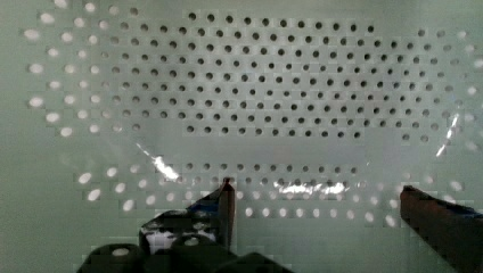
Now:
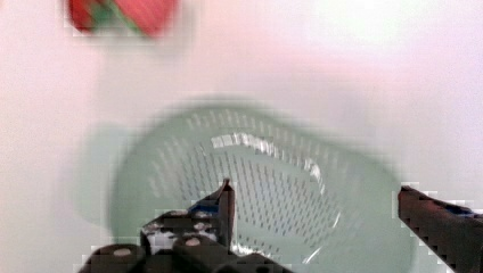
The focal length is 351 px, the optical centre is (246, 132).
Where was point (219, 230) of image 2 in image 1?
on the gripper
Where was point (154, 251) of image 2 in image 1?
on the gripper
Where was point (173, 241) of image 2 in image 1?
on the gripper
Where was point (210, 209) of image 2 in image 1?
on the gripper
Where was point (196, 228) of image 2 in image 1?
on the gripper
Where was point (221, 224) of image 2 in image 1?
on the gripper
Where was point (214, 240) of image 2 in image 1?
on the gripper
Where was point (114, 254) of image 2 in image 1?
on the gripper
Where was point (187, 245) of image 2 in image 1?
on the gripper
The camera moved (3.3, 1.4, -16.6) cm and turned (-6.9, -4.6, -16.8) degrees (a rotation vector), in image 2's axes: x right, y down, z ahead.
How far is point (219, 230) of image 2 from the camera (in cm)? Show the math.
In image 1: it moves with the camera, so can't triangulate
Depth ≈ 11.3 cm
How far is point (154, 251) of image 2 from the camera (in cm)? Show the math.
In image 1: it moves with the camera, so can't triangulate
Depth ≈ 10.4 cm
